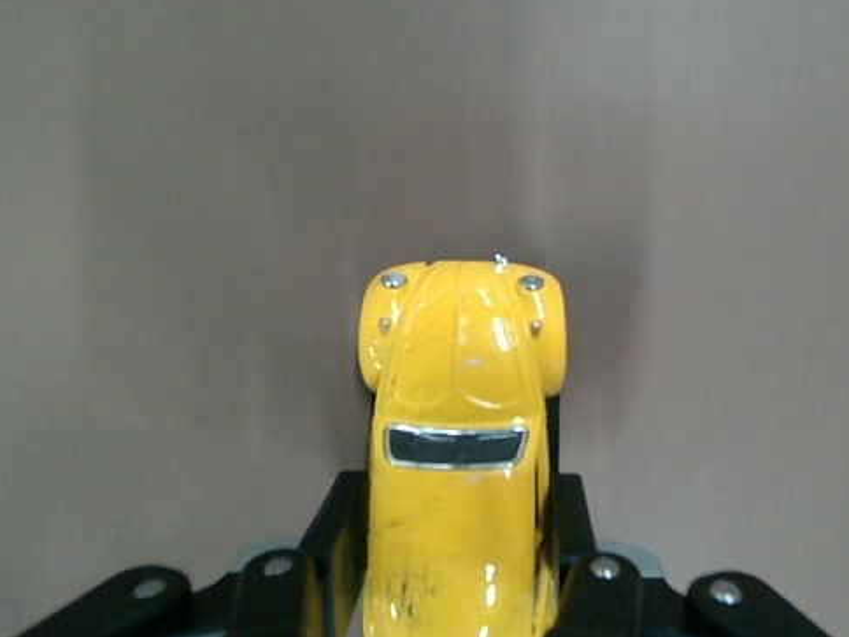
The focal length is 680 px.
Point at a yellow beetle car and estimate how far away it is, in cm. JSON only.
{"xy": [462, 339], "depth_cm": 13.5}
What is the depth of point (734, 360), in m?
0.17
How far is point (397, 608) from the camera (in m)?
0.13
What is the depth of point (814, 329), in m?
0.17
